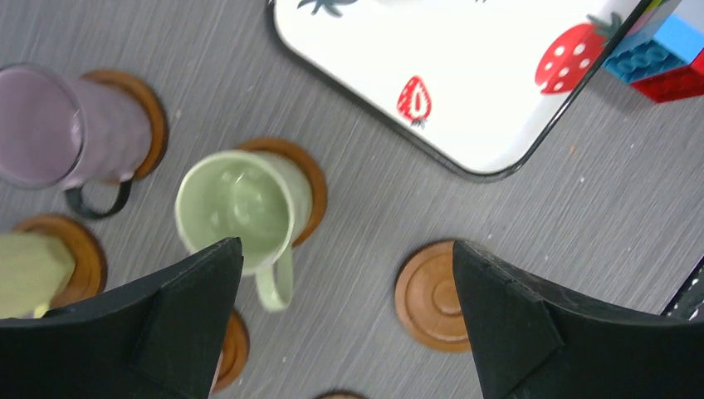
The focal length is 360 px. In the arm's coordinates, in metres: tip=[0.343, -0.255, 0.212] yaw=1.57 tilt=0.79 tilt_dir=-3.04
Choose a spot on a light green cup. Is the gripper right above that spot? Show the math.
Light green cup: pixel (237, 204)
Going straight down, the gripper lands at: (370, 202)
Offset right in the image ~ -0.125 m
Offset up in the image ~ -0.001 m
Image right, in the arm's axes = (cos(yaw), sin(yaw)) = (cos(1.57), sin(1.57)) = (0.001, 1.000)
Image up, in the arm's axes = (-sin(yaw), cos(yaw)) = (-1.000, 0.001)
Move = offset right * image right + offset up * image up = -0.125 * (0.001, 1.000) + (-0.001) * (-1.000, 0.001) = (0.001, -0.125) m
Goal = tip + move = (0.343, -0.255) + (0.001, -0.125) = (0.344, -0.380) m
Distance to move = sqrt(0.001**2 + (-0.125)**2) = 0.125 m
Lined up (within 0.02 m)? 0.125 >= 0.02, so no
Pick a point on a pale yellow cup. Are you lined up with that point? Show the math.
Pale yellow cup: pixel (30, 270)
Going straight down, the gripper lands at: (370, 202)
Offset right in the image ~ -0.296 m
Offset up in the image ~ -0.056 m
Image right, in the arm's axes = (cos(yaw), sin(yaw)) = (cos(1.57), sin(1.57)) = (0.001, 1.000)
Image up, in the arm's axes = (-sin(yaw), cos(yaw)) = (-1.000, 0.001)
Move = offset right * image right + offset up * image up = -0.296 * (0.001, 1.000) + (-0.056) * (-1.000, 0.001) = (0.056, -0.296) m
Goal = tip + move = (0.343, -0.255) + (0.056, -0.296) = (0.399, -0.551) m
Distance to move = sqrt(0.056**2 + (-0.296)**2) = 0.301 m
Lined up (within 0.02 m)? 0.301 >= 0.02, so no
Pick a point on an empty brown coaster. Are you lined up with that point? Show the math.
Empty brown coaster: pixel (432, 295)
Going straight down, the gripper lands at: (370, 202)
Offset right in the image ~ 0.060 m
Offset up in the image ~ -0.087 m
Image right, in the arm's axes = (cos(yaw), sin(yaw)) = (cos(1.57), sin(1.57)) = (0.001, 1.000)
Image up, in the arm's axes = (-sin(yaw), cos(yaw)) = (-1.000, 0.001)
Move = offset right * image right + offset up * image up = 0.060 * (0.001, 1.000) + (-0.087) * (-1.000, 0.001) = (0.087, 0.060) m
Goal = tip + move = (0.343, -0.255) + (0.087, 0.060) = (0.430, -0.195) m
Distance to move = sqrt(0.087**2 + 0.060**2) = 0.106 m
Lined up (within 0.02 m)? 0.106 >= 0.02, so no
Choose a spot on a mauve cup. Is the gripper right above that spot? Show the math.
Mauve cup: pixel (49, 125)
Going straight down, the gripper lands at: (370, 202)
Offset right in the image ~ -0.250 m
Offset up in the image ~ 0.066 m
Image right, in the arm's axes = (cos(yaw), sin(yaw)) = (cos(1.57), sin(1.57)) = (0.001, 1.000)
Image up, in the arm's axes = (-sin(yaw), cos(yaw)) = (-1.000, 0.001)
Move = offset right * image right + offset up * image up = -0.250 * (0.001, 1.000) + 0.066 * (-1.000, 0.001) = (-0.066, -0.250) m
Goal = tip + move = (0.343, -0.255) + (-0.066, -0.250) = (0.277, -0.505) m
Distance to move = sqrt((-0.066)**2 + (-0.250)**2) = 0.259 m
Lined up (within 0.02 m)? 0.259 >= 0.02, so no
